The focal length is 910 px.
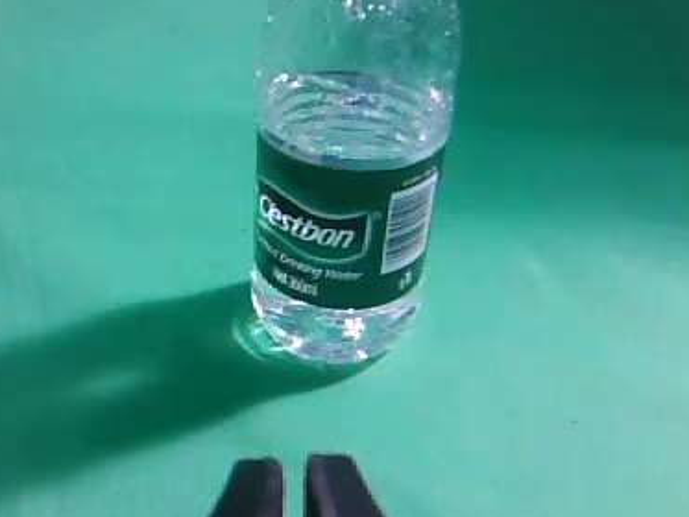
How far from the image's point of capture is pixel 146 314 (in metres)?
0.331

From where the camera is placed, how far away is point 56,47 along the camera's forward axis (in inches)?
19.45

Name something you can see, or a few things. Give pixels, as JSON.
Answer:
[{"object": "clear water bottle", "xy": [350, 152]}]

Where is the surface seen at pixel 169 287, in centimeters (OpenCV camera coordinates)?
(-6.7, 1.1, 34.5)

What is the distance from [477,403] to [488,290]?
59mm

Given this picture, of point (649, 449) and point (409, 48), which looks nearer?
point (409, 48)

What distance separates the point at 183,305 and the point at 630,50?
317 millimetres

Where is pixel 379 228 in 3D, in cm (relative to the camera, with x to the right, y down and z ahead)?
(1.0, -0.9, 26.8)

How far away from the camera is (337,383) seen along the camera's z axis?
311mm

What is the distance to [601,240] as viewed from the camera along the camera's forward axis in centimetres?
38.0

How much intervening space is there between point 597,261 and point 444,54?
5.80 inches

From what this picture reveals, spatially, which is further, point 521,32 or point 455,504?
point 521,32

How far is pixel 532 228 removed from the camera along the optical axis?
1.263ft

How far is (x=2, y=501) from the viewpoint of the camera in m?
0.264

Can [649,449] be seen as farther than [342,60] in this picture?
Yes

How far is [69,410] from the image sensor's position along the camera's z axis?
29.3 centimetres

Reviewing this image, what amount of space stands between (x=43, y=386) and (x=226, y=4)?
0.322m

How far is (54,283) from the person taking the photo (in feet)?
1.122
